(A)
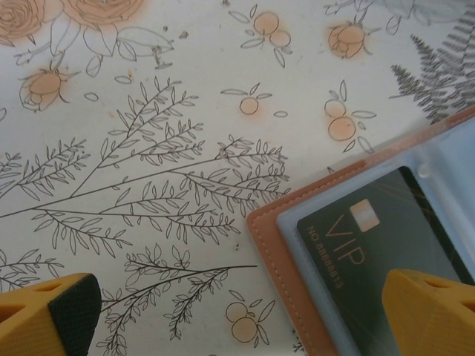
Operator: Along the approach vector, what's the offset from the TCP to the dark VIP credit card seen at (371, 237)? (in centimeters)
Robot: 2.3 centimetres
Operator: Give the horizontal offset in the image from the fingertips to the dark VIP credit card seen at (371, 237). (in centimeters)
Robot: right: 5.1 centimetres
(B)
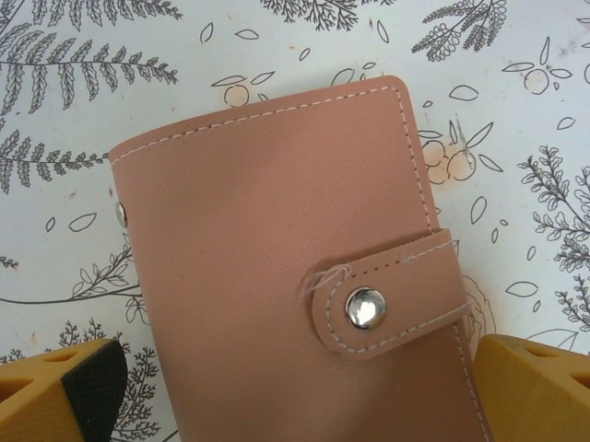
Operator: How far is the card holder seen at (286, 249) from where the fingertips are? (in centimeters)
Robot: 3.2 centimetres
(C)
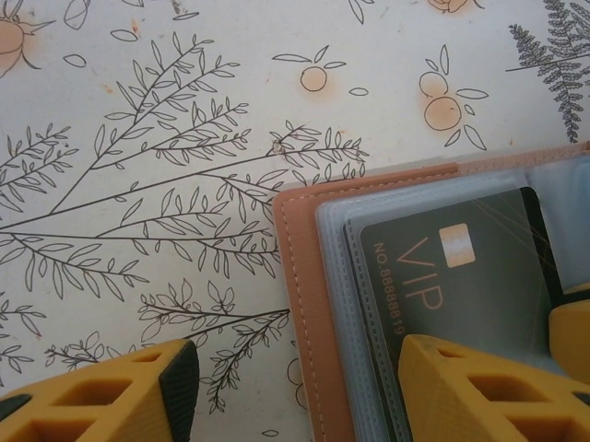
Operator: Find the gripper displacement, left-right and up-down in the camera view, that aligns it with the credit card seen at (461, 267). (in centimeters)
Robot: right: 4.5 centimetres, up: 1.8 centimetres
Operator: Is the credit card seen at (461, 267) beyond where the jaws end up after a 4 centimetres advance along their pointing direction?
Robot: no
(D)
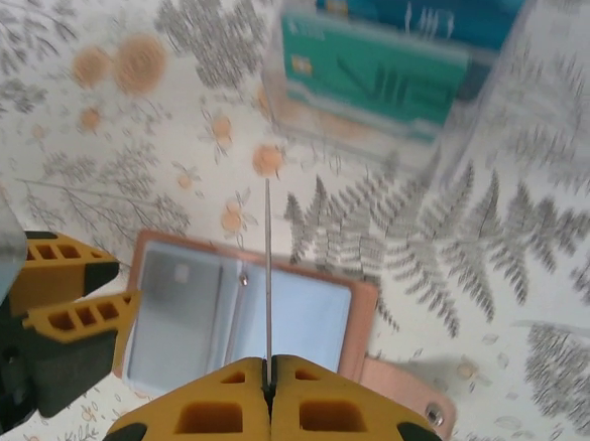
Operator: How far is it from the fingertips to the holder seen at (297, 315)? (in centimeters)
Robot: 14.5 centimetres
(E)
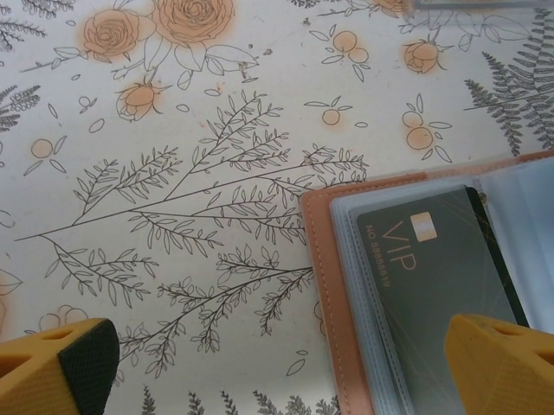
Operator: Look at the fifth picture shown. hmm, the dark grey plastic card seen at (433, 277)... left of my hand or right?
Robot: right
